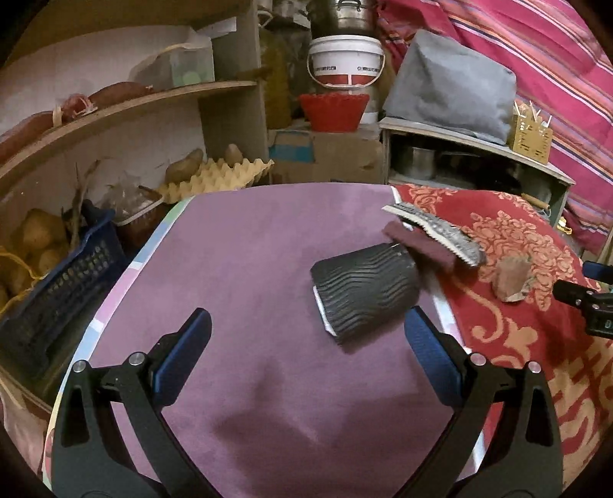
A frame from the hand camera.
Between the black ribbed cup near <364, 289> and the purple cloth near <245, 268>, the object deeper in the scene is the purple cloth.
Between the white bucket near <345, 61> and the spot at <367, 338>, the object deeper in the scene is the white bucket near <345, 61>.
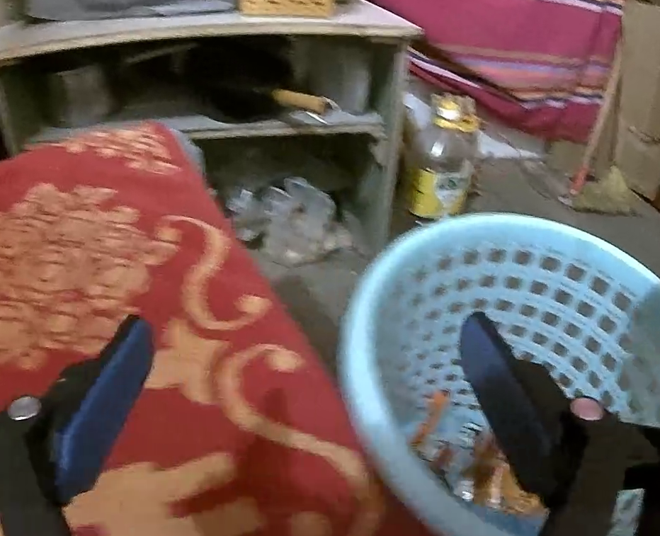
Between the light blue basket near <531, 243> and the red patterned cloth near <35, 292>, the object deeper in the scene is the light blue basket.
Between the spot at <49, 293> and the spot at <138, 179>, the object deeper in the scene is the spot at <138, 179>.
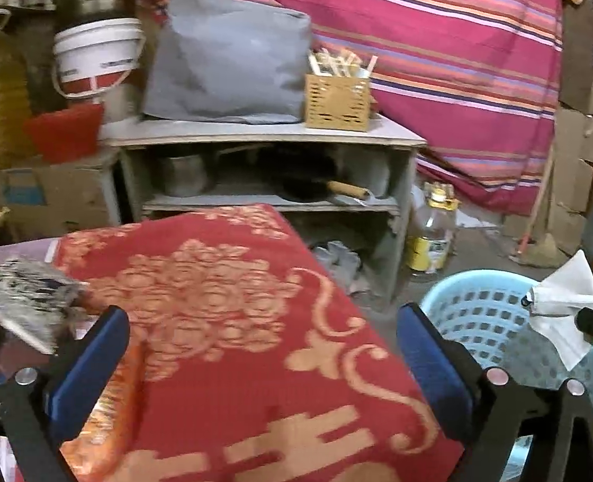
Between the basket near <473, 304> and the red patterned cloth near <261, 410>, the object deeper in the scene is the basket.
Between the orange snack wrapper near <113, 415> and the spot at <141, 312>, the object deeper in the scene is the spot at <141, 312>.
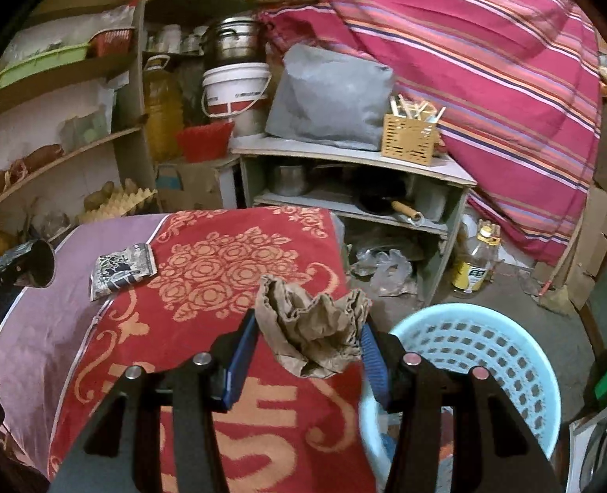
Between the spot at <408, 385> and the striped pink cloth near <482, 89>, the object deeper in the scene is the striped pink cloth near <482, 89>.
Between the crumpled brown paper near <311, 325> and the light blue basket near <482, 345>, the object deeper in the scene is the light blue basket.
